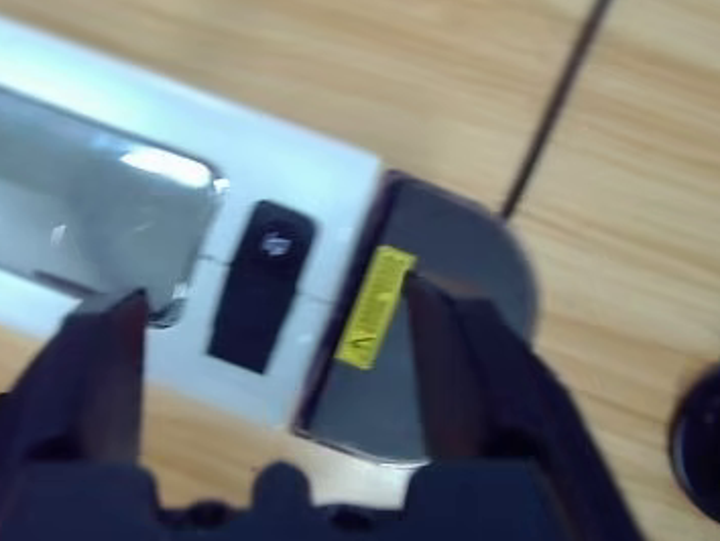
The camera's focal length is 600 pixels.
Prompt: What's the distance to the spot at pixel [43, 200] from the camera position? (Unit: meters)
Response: approximately 0.165 m

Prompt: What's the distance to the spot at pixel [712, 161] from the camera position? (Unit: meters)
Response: approximately 0.404 m

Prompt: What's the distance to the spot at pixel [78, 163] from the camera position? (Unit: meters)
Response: approximately 0.167 m

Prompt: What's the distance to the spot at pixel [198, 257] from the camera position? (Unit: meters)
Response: approximately 0.167 m

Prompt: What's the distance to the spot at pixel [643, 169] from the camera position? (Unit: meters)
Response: approximately 0.401 m

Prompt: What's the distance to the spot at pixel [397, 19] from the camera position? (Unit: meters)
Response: approximately 0.394 m

